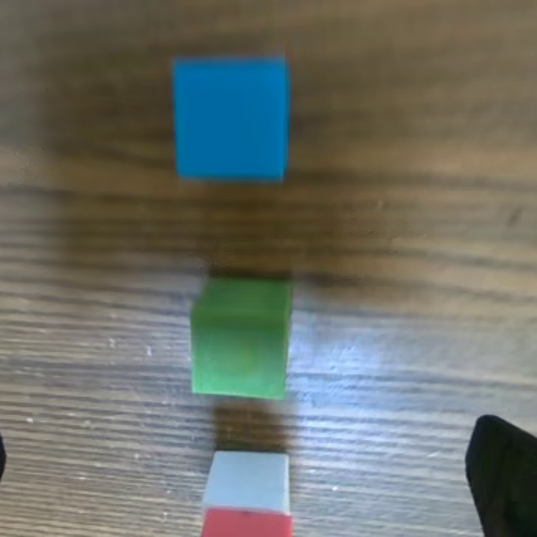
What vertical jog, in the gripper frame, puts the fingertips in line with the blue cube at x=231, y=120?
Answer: Shift 5.2 cm up.
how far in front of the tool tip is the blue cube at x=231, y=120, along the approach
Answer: About 4.2 cm, forward only.
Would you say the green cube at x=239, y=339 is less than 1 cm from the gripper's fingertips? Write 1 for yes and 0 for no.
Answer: 0
